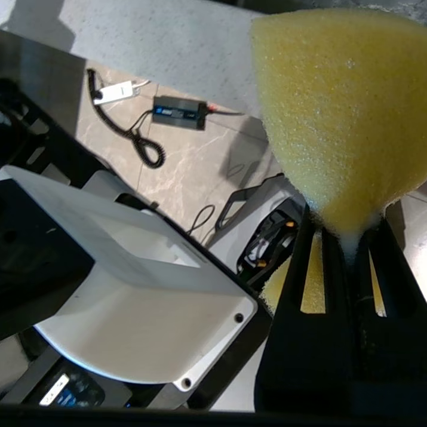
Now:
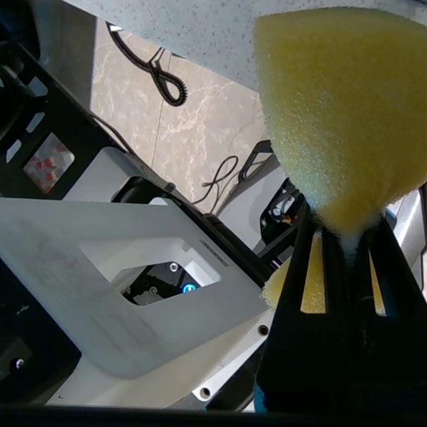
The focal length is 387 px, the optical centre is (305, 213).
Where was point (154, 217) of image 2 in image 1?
[144, 218]
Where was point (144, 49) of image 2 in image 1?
[126, 118]
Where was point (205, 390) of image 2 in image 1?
[186, 380]
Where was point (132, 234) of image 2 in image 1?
[125, 220]
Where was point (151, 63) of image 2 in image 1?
[131, 130]
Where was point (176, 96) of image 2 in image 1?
[155, 159]
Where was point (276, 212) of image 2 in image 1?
[252, 257]
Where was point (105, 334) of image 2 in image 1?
[111, 258]
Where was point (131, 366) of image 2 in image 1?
[132, 279]
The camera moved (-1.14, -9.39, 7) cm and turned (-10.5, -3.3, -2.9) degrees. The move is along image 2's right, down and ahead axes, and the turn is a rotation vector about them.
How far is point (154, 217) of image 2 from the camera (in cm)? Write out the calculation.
Same point in image 1: (144, 218)
Lens distortion: small
Without the rotation = (144, 218) rotated by (10.5, 3.3, 2.9) degrees = (169, 140)
Disparity in y = 140 − 217 = -77 px
Pixels from centre = 140 − 213 = -73 px
Depth = (focal length × move down − pixels from centre × move ahead) / disparity = (387 × (-9.39) − (-73) × 7) / (-77) = (-3633.93 − (-511)) / (-77) = -3122.93 / (-77) = 40.6 cm
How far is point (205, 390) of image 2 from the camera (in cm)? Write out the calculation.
Same point in image 1: (186, 380)
Lens distortion: small
Without the rotation = (186, 380) rotated by (10.5, 3.3, 2.9) degrees = (210, 294)
Disparity in y = 294 − 390 = -96 px
Pixels from centre = 294 − 213 = 81 px
Depth = (focal length × move down − pixels from centre × move ahead) / disparity = (387 × (-9.39) − 81 × 7) / (-96) = (-3633.93 − 567) / (-96) = -4200.93 / (-96) = 43.8 cm
